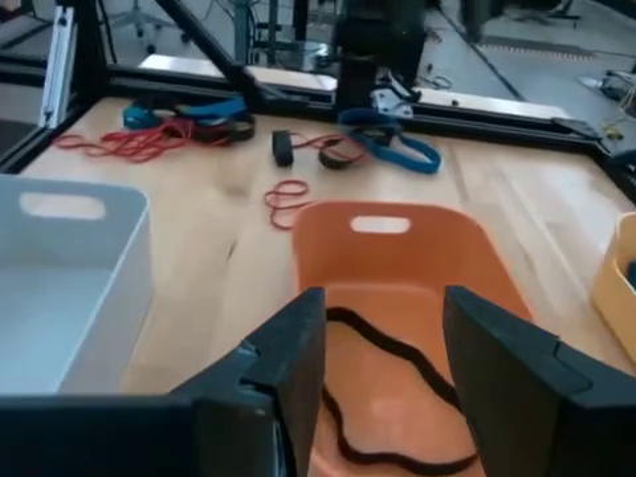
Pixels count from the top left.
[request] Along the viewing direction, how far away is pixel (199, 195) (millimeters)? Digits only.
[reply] 447
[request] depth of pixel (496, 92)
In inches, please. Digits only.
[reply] 122.1
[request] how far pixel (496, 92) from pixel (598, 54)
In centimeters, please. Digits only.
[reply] 205.4
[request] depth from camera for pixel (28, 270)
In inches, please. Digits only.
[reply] 13.5
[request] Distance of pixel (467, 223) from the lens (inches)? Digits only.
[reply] 12.8
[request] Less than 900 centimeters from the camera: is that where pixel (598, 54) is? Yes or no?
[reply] yes
